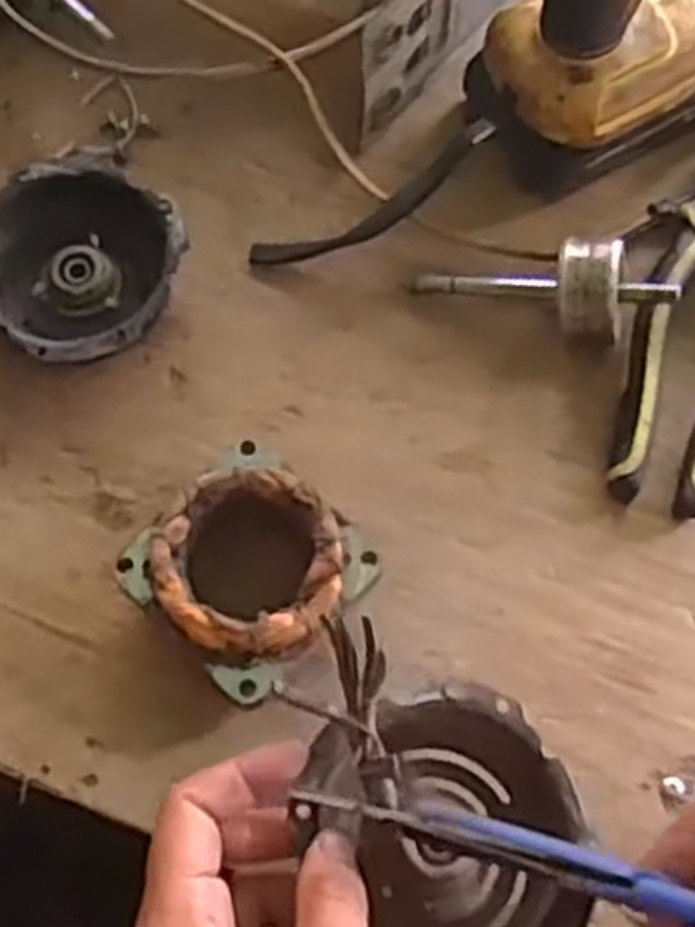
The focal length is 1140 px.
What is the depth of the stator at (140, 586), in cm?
42.4
